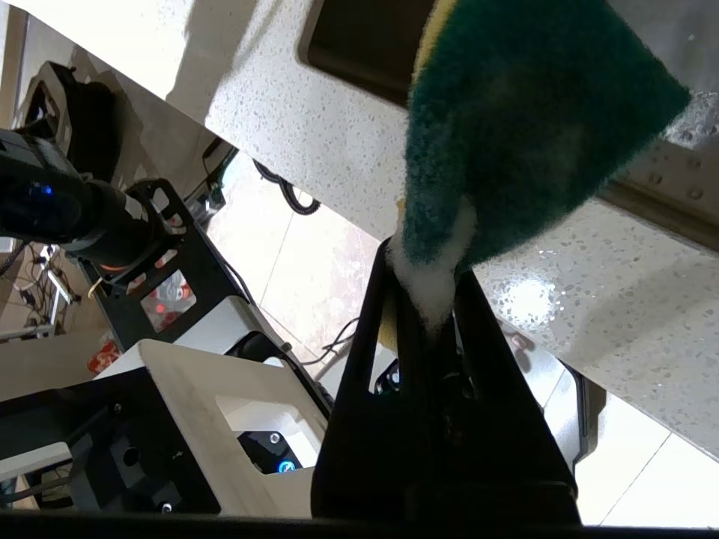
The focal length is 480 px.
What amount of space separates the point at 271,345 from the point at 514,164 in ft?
1.517

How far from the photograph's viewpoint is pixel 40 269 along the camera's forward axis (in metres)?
3.056

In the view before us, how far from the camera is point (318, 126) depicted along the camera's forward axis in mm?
426

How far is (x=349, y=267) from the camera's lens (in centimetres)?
151.1

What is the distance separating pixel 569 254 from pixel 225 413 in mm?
265

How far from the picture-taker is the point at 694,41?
0.428m

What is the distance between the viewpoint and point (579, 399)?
3.100 feet

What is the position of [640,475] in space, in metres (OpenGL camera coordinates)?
(0.640, -0.470, -1.063)

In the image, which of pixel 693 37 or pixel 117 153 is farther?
pixel 117 153

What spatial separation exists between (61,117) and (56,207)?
1.908 m

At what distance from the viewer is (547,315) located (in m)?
0.314

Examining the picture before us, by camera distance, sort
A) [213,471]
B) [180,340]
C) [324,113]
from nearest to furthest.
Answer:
[213,471], [324,113], [180,340]

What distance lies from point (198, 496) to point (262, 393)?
0.532 ft

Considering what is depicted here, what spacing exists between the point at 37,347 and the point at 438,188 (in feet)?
7.849

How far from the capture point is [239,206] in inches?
70.67

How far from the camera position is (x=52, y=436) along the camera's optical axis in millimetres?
247

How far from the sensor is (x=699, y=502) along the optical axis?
0.992m

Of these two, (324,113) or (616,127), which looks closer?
(616,127)

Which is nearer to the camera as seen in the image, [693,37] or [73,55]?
[693,37]

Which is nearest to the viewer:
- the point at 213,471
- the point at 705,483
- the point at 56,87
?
the point at 213,471

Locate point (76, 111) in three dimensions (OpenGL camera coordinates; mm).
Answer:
(-1181, 657, -2032)

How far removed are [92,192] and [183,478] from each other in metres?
0.382

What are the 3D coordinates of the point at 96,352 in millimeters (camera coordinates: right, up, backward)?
(-1151, -363, -2129)
